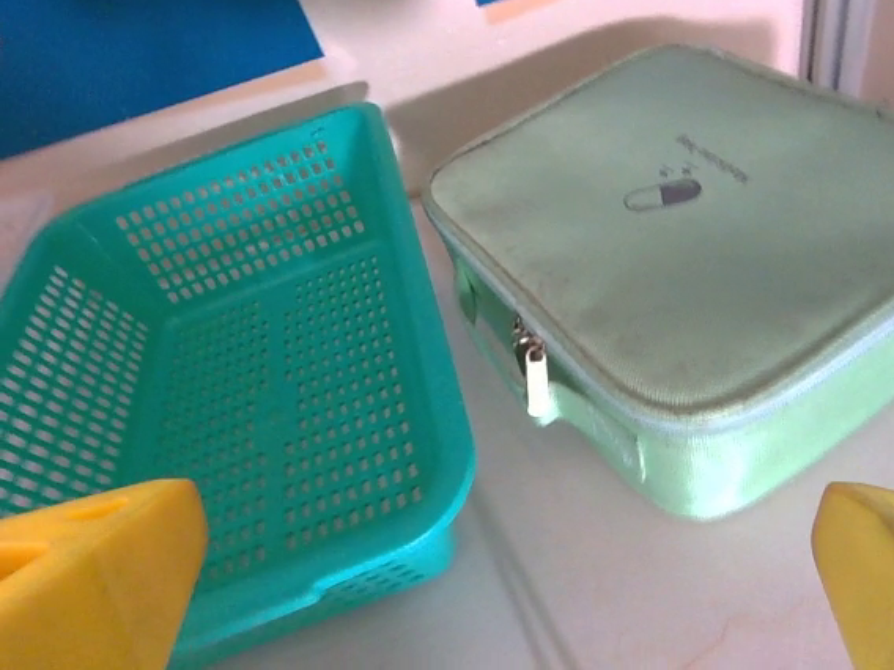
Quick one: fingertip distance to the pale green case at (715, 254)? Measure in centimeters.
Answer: 22.1
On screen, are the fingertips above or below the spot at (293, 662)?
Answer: above
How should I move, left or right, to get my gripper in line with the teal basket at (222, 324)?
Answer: left
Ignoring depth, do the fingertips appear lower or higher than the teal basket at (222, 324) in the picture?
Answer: lower
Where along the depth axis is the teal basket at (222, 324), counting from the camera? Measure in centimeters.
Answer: 47.6
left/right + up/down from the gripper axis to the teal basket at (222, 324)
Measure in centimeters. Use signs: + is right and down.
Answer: -21.9, 16.4
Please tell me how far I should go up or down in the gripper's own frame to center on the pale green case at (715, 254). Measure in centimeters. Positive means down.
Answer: 4.0
